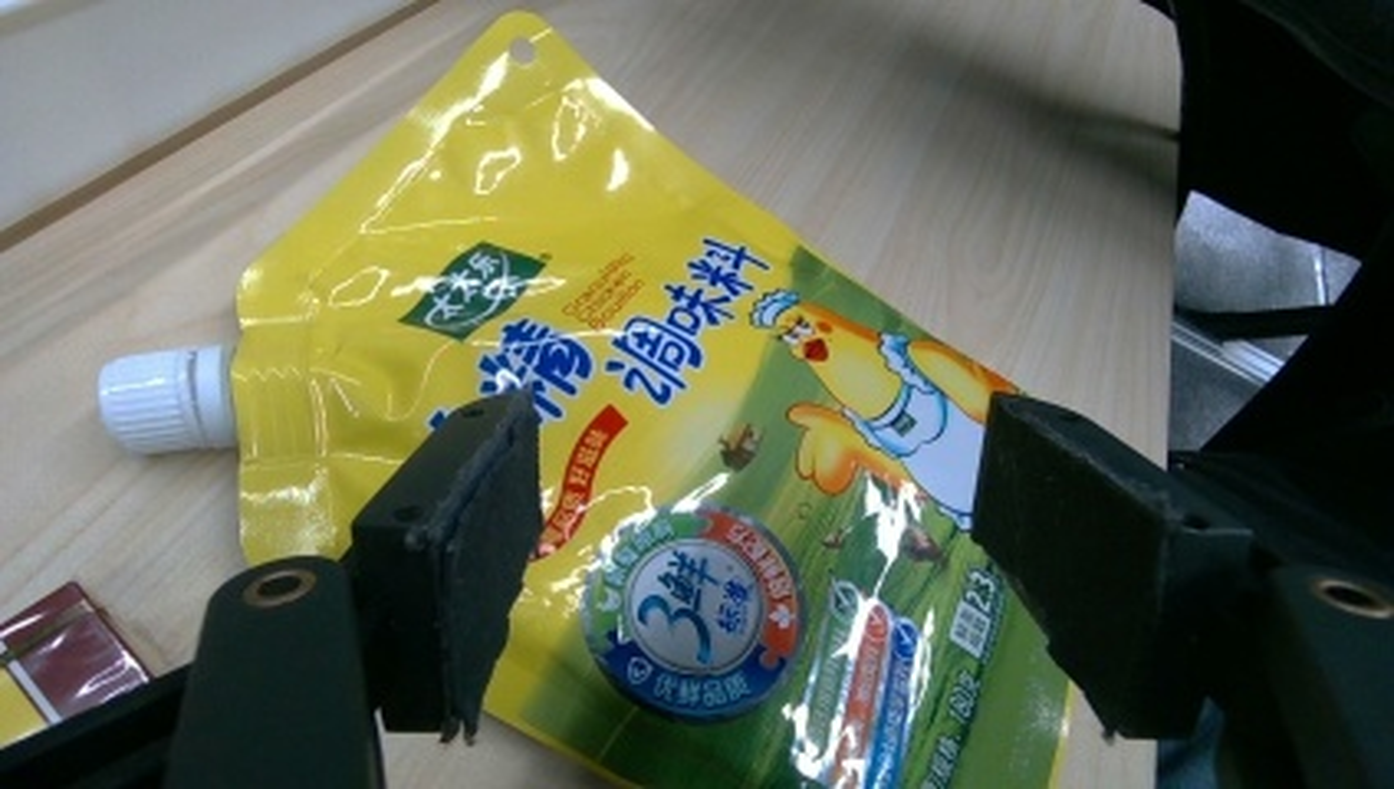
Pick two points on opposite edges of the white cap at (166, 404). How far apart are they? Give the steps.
Physical size ≈ 1.9 cm
Edges: (162, 354), (170, 449)
Size in the image = √((170 − 162)² + (449 − 354)²) = 95 px
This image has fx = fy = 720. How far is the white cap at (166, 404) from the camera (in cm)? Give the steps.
Distance from the camera = focal length × physical size / size in the image = 720 × 1.9 / 95 = 14.4 cm
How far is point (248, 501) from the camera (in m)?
0.14
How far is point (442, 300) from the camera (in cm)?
16.6
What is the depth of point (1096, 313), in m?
0.25
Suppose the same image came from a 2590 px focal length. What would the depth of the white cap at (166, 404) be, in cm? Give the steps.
Distance from the camera = focal length × physical size / size in the image = 2590 × 1.9 / 95 = 51.8 cm
